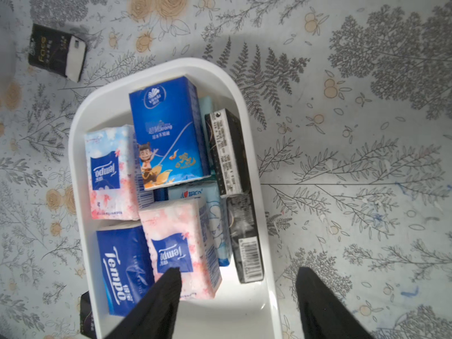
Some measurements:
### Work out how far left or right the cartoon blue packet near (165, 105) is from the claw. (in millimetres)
57 left

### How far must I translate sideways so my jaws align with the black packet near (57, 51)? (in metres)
0.214 left

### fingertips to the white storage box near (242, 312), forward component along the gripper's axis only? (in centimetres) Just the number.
5.5

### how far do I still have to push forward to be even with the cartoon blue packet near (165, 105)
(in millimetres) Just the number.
87

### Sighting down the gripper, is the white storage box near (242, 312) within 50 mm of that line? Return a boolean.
false

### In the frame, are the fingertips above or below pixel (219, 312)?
above

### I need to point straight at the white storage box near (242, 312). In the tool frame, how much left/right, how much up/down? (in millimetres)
3 right, 129 down

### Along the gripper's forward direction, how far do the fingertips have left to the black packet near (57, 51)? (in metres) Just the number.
0.192

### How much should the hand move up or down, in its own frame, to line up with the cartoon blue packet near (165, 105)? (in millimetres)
64 up

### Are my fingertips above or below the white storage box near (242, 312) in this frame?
above

